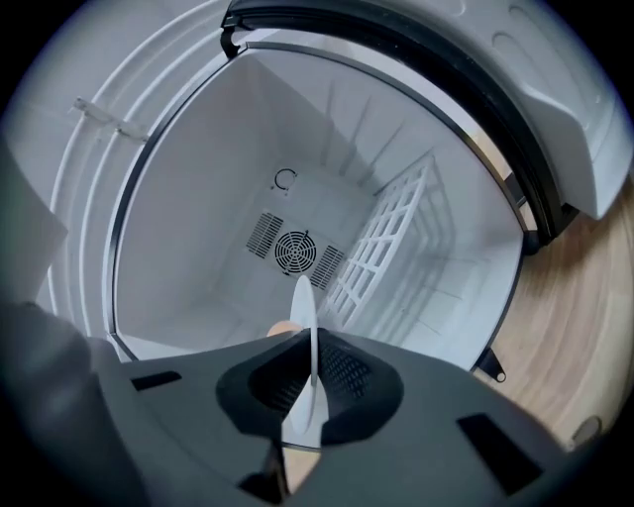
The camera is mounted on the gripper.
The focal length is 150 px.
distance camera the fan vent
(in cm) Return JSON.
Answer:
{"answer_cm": 29.0}
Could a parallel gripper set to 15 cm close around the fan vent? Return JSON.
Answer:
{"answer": true}
